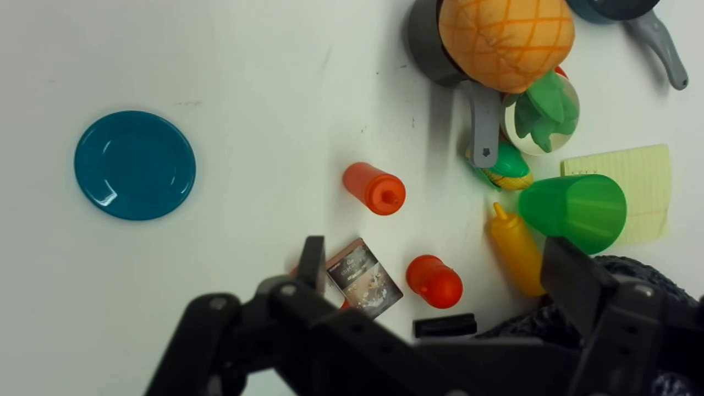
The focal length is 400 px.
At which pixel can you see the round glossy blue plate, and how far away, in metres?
(134, 165), 0.364 metres

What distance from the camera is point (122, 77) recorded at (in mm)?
355

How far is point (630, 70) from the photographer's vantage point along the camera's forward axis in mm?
461

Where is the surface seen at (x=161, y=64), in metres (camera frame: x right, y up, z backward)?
(-0.171, 0.120, -0.359)

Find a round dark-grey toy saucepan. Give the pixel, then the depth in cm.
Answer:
[427,52], 37.7 cm

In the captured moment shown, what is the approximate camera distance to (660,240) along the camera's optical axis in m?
0.50

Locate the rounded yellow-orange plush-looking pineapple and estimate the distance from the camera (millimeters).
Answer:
[506,42], 281 millimeters

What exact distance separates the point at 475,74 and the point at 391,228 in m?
0.18

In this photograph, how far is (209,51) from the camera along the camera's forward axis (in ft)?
1.20

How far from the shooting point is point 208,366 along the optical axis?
0.283 feet

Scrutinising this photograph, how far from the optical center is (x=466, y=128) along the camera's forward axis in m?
0.43

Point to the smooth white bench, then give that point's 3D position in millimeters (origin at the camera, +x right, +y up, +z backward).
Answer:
[264,71], at (-83, 119, -378)

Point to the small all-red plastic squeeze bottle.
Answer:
[374, 189]

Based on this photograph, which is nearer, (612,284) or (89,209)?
(612,284)

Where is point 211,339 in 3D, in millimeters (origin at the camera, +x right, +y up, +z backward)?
(-33, -33, -94)

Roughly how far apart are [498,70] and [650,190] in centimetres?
32.2

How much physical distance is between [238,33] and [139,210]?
185 millimetres

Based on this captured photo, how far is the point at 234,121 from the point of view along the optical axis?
0.38 metres

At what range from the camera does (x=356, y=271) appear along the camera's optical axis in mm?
407

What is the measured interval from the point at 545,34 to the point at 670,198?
353 millimetres

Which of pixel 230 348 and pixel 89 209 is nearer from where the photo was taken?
pixel 230 348
